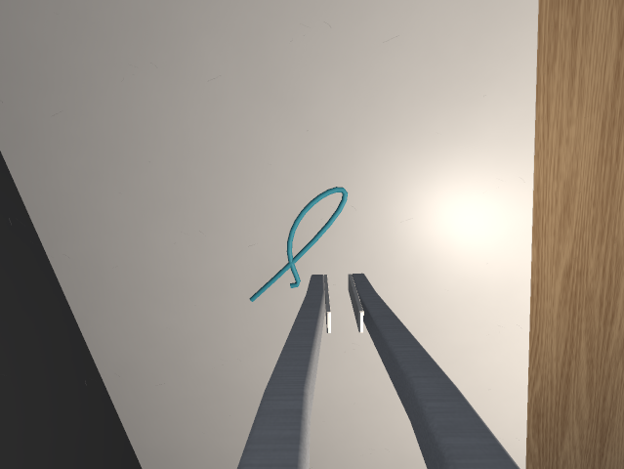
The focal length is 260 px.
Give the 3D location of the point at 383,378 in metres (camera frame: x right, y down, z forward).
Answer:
(0.087, 0.176, 0.317)

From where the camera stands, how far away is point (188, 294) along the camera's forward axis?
301 millimetres

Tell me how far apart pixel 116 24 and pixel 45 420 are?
634 millimetres

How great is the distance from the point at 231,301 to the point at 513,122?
13.32 inches

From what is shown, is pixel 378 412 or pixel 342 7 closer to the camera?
pixel 342 7

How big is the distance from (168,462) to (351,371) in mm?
302

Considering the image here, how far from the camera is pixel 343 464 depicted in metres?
0.355

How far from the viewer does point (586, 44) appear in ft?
2.472

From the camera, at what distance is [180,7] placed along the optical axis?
230 mm

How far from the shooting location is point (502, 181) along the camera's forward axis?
10.01 inches

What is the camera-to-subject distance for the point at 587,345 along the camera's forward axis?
3.253 feet

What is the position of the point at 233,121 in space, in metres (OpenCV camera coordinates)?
(-0.076, -0.109, 0.252)

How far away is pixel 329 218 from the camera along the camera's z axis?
27.1 cm

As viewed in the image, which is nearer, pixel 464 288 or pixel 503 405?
pixel 464 288

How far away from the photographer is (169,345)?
0.319 metres

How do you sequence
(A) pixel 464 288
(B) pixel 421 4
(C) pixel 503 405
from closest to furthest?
1. (B) pixel 421 4
2. (A) pixel 464 288
3. (C) pixel 503 405

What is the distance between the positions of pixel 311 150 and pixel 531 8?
0.715 ft

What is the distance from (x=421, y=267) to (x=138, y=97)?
33.3 cm

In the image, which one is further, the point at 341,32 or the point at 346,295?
the point at 346,295

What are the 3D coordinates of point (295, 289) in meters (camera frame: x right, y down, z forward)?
(-0.019, 0.063, 0.293)

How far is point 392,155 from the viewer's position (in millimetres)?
253

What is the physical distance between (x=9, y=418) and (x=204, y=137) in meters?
0.559

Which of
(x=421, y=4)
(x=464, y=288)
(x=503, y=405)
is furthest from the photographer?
(x=503, y=405)
